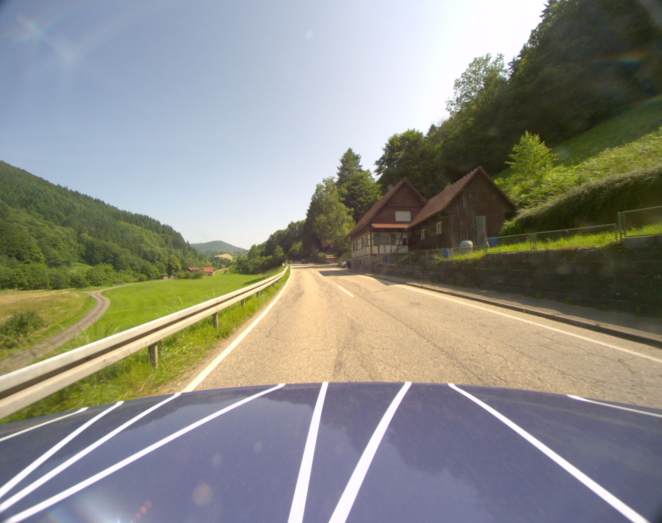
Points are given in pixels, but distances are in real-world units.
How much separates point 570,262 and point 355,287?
28.8 ft

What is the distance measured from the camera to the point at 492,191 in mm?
14317

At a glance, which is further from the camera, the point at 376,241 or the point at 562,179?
the point at 376,241

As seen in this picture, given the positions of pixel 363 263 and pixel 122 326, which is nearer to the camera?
pixel 363 263

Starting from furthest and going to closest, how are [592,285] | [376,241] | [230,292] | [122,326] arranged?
1. [230,292]
2. [122,326]
3. [376,241]
4. [592,285]

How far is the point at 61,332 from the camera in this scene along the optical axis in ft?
117

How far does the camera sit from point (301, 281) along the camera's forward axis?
19.0 meters

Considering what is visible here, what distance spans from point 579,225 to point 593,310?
6817 mm

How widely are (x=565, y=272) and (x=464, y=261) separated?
421 cm

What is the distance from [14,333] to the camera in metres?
29.3

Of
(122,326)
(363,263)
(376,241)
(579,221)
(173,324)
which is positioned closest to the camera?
(173,324)

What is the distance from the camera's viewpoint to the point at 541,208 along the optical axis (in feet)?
40.7

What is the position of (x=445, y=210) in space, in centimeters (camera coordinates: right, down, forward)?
(630, -280, 1363)

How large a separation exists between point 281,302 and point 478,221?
12.0m

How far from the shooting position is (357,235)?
1084 inches

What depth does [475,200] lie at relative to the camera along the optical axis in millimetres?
14361

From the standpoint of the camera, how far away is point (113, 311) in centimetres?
5200

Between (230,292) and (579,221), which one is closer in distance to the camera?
(579,221)

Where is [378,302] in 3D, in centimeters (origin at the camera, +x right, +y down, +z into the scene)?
(180, 153, 921)

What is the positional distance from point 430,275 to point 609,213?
22.9ft

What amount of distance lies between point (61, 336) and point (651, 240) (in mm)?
53997

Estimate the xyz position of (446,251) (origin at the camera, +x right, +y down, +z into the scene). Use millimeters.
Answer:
(5864, -501, 12544)

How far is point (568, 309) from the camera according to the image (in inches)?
264
